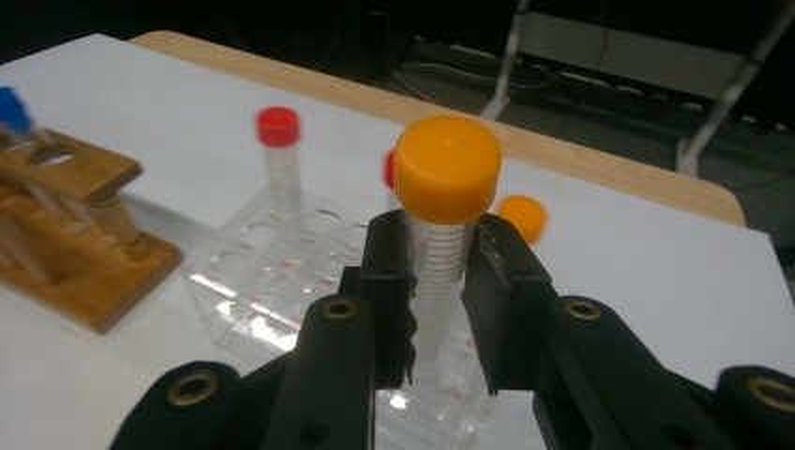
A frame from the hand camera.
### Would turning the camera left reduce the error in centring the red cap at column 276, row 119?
Yes

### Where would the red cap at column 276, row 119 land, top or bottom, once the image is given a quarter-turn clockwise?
Top

